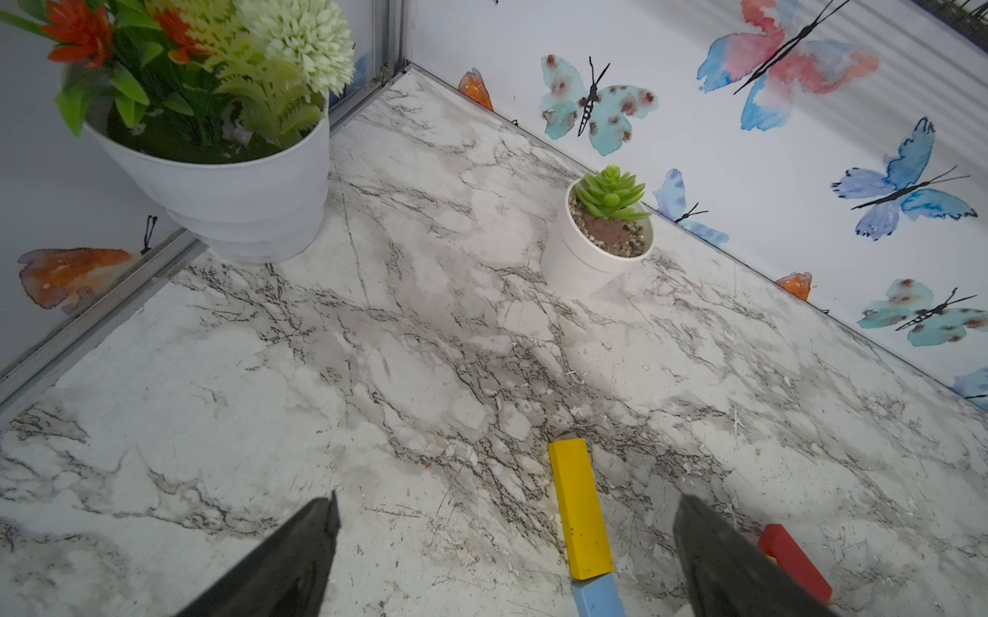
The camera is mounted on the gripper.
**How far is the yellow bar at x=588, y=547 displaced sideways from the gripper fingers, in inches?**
2.6 inches right

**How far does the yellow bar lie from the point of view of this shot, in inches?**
10.2 inches

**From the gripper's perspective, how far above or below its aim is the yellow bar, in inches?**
6.9 inches down

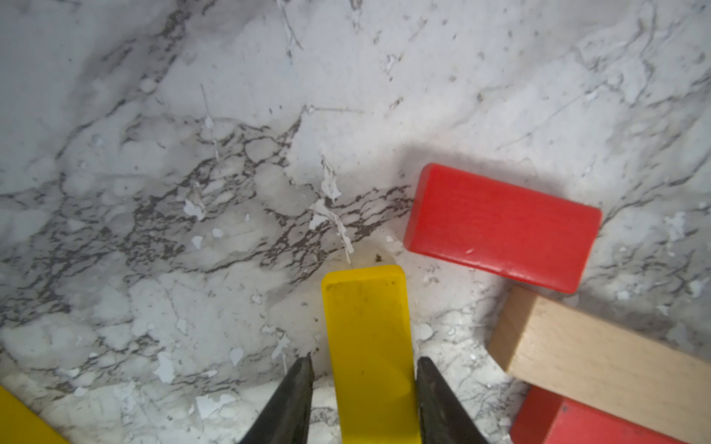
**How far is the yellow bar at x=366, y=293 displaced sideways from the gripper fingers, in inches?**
0.1 inches right

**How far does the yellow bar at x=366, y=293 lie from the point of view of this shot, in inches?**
3.3 inches

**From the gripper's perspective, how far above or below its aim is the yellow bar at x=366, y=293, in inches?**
1.2 inches up

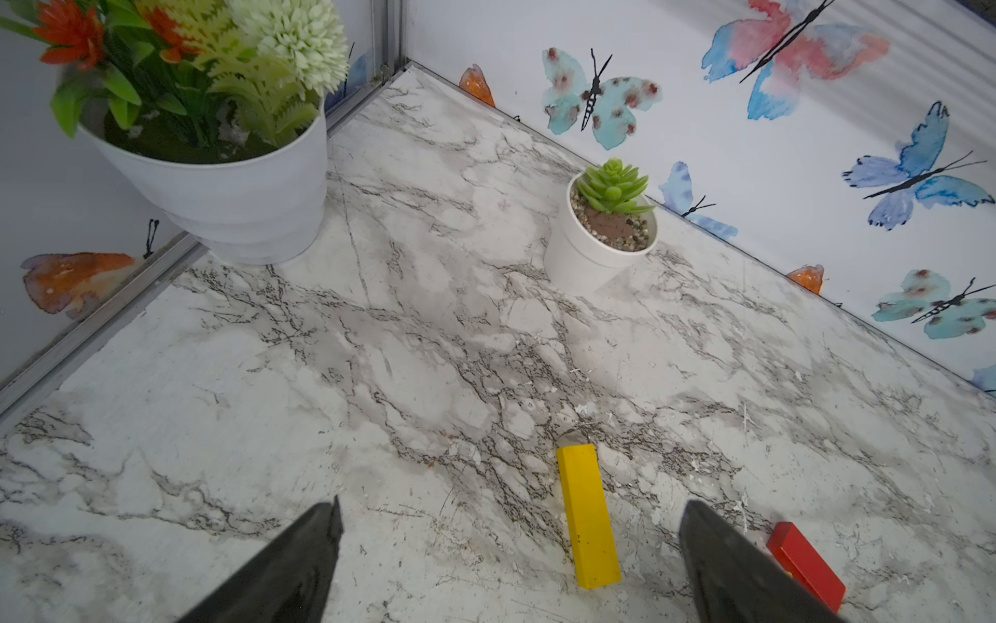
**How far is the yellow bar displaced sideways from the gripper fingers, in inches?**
2.6 inches right

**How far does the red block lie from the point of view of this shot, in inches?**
11.7 inches

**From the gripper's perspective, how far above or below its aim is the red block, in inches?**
8.6 inches down

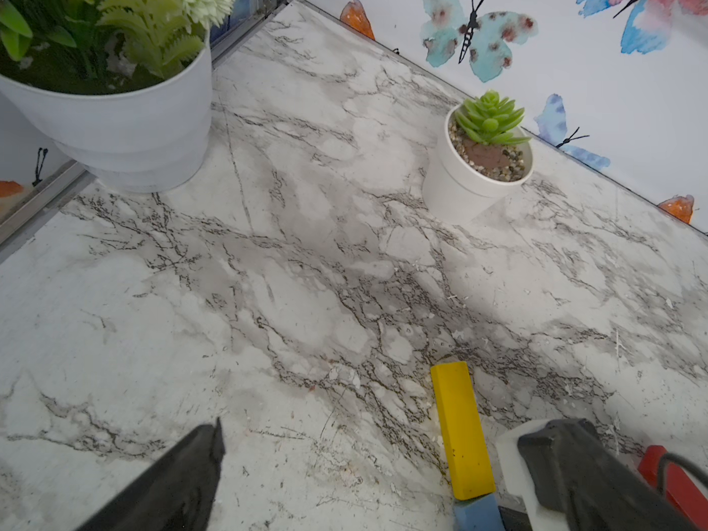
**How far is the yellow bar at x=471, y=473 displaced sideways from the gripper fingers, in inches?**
2.7 inches right

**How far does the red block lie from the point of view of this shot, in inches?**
11.6 inches

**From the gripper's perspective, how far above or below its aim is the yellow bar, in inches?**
6.8 inches down

